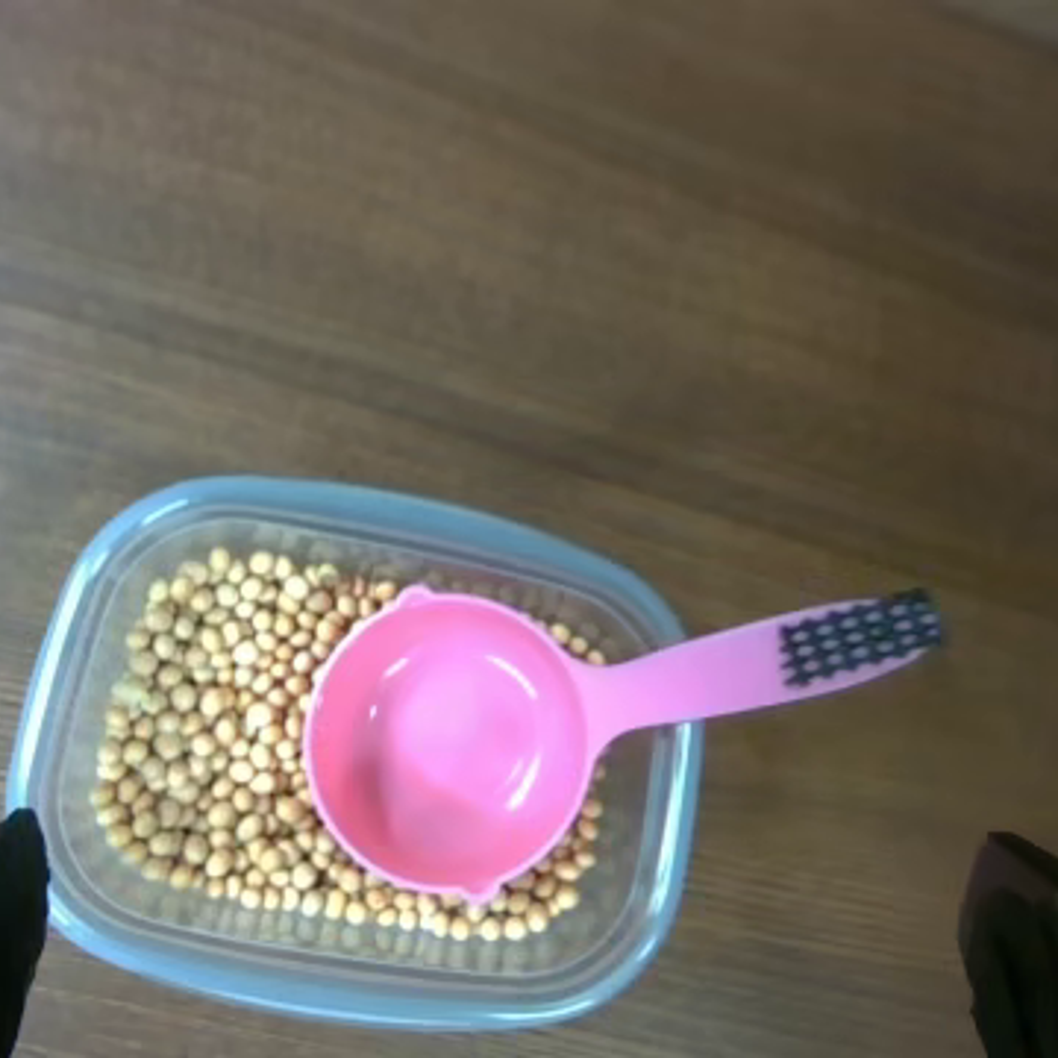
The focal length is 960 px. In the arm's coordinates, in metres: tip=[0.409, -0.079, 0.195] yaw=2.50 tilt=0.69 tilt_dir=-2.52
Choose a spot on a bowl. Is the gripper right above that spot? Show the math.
Bowl: pixel (277, 959)
Where the gripper would land: (359, 796)
Error right in the image ≈ -0.019 m
Error up in the image ≈ -0.035 m
Image right, in the arm's axes = (cos(yaw), sin(yaw)) = (cos(2.50), sin(2.50)) = (-0.801, 0.598)
Image up, in the arm's axes = (-sin(yaw), cos(yaw)) = (-0.598, -0.801)
Move = error right × image right + error up × image up = -0.019 × (-0.801, 0.598) + (-0.035) × (-0.598, -0.801) = (0.036, 0.017) m
Goal = tip + move = (0.409, -0.079) + (0.036, 0.017) = (0.445, -0.062) m
Distance to move = √(0.036² + 0.017²) = 0.040 m
Lined up (within 0.02 m)? 0.040 ≥ 0.02, so no
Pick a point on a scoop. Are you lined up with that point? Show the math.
Scoop: pixel (462, 718)
Where the gripper would land: (359, 796)
Error right in the image ≈ 0.029 m
Error up in the image ≈ 0.020 m
Image right, in the arm's axes = (cos(yaw), sin(yaw)) = (cos(2.50), sin(2.50)) = (-0.801, 0.598)
Image up, in the arm's axes = (-sin(yaw), cos(yaw)) = (-0.598, -0.801)
Move = error right × image right + error up × image up = 0.029 × (-0.801, 0.598) + 0.020 × (-0.598, -0.801) = (-0.035, 0.001) m
Goal = tip + move = (0.409, -0.079) + (-0.035, 0.001) = (0.374, -0.078) m
Distance to move = √((-0.035)² + 0.001²) = 0.035 m
Lined up (within 0.02 m)? 0.035 ≥ 0.02, so no
